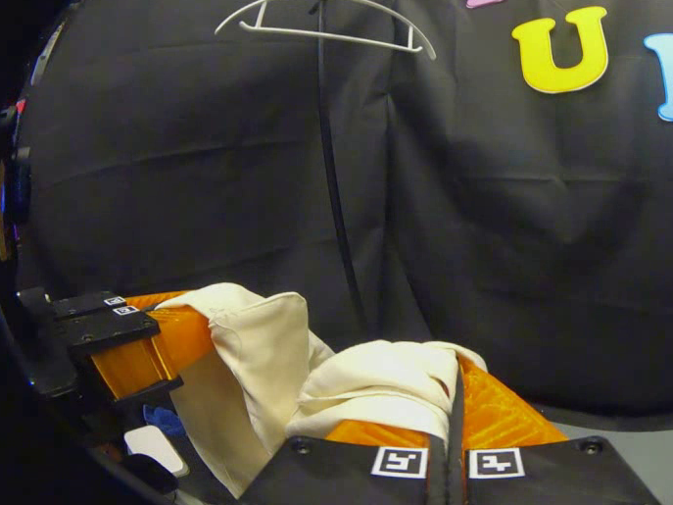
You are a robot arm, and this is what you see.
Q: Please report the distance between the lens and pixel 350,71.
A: Pixel 350,71 sits about 996 millimeters away.
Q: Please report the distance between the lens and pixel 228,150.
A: Pixel 228,150 sits about 905 millimeters away.
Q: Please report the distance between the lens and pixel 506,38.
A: Pixel 506,38 sits about 620 millimeters away.
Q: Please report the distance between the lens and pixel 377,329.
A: Pixel 377,329 sits about 1216 millimeters away.
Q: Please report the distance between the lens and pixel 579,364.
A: Pixel 579,364 sits about 640 millimeters away.
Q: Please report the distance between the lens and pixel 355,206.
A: Pixel 355,206 sits about 1071 millimeters away.
